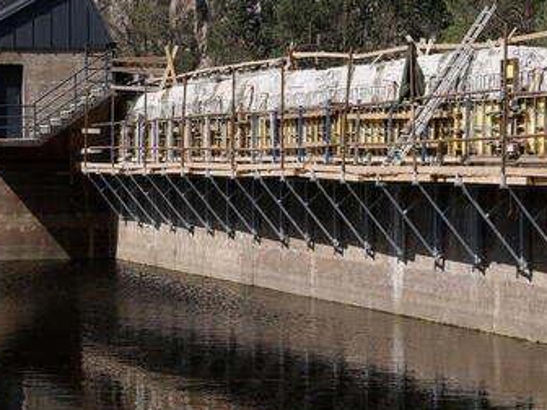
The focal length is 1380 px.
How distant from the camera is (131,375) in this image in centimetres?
2866

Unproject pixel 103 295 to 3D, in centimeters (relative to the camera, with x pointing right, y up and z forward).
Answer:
(-513, -273, 4159)

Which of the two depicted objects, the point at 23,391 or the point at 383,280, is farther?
the point at 383,280

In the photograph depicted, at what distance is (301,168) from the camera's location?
3631 centimetres

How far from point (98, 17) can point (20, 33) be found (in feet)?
9.89

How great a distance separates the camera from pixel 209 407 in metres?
25.4

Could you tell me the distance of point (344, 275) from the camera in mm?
37834

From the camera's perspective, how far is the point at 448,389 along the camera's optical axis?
85.8ft

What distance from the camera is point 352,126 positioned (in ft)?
121

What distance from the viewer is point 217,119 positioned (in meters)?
44.4

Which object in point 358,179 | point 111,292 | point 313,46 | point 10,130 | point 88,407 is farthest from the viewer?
point 313,46

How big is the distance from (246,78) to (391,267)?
38.4 feet

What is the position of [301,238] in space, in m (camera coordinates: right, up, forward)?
(0.83, -0.97, 40.14)

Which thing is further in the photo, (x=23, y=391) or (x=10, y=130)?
(x=10, y=130)

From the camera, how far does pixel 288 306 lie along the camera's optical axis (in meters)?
38.0

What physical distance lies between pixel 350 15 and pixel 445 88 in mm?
46857

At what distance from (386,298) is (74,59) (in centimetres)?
2121

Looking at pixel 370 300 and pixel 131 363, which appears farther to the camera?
pixel 370 300

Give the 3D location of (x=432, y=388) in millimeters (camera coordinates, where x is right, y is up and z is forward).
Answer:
(3026, -3491, 26317)

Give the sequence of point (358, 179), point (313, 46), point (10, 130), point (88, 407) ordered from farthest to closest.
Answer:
point (313, 46) → point (10, 130) → point (358, 179) → point (88, 407)

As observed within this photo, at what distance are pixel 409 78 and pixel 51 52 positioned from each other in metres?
22.4

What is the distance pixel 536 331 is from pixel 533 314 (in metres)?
0.37

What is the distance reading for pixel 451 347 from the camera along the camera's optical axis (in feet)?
99.5
